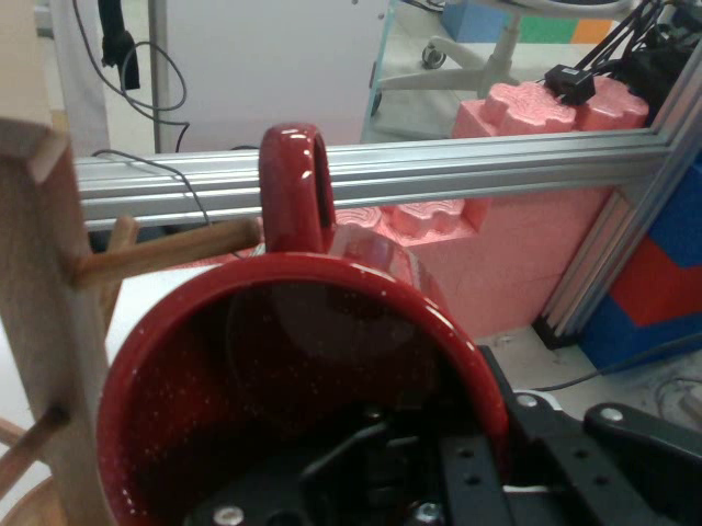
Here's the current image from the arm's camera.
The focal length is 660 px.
Tell me if the surface at (638, 69) is farther away than the post near (45, 329). Yes or no?
=> Yes.
How far from the camera would you say the wooden peg near (165, 251) is (mm)? A rough figure will do.
=> 197 mm.
Is the separation between the surface at (478, 172) and the camera under 2000 mm? Yes or no?
=> Yes.
Give me the range from the camera to the surface at (72, 326). I need it in mm. A rough figure will do.
=> 204 mm.
Need depth of the surface at (440, 33) from the camera. I need it in mm. A rough figure will do.
=> 2411 mm.
Let me know whether the surface at (531, 332) is farther from the camera than 700 mm. Yes or no?
=> Yes.
please estimate depth for the surface at (369, 217)
I need it in mm. A rough figure will do.
=> 1019 mm.
